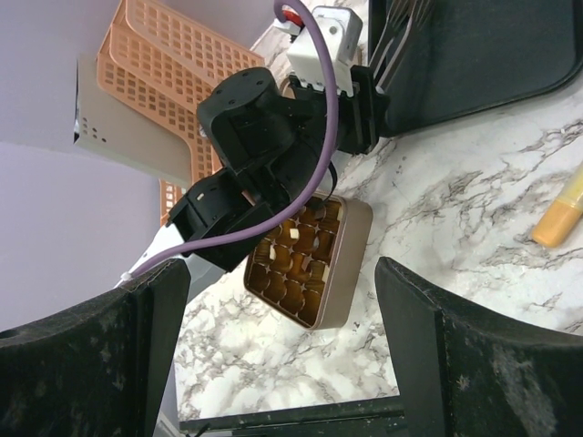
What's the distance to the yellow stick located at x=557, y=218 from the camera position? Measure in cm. About 31.7 cm from the camera.
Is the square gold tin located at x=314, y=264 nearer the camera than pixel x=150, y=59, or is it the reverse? The square gold tin located at x=314, y=264 is in front.
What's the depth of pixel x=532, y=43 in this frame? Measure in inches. Roughly 14.4 in from the viewpoint.
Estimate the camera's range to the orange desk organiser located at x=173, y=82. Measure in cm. I'd say 66.7 cm.
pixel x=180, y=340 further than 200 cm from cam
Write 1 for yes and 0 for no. 0
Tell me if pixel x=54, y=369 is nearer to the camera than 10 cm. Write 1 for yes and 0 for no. 1
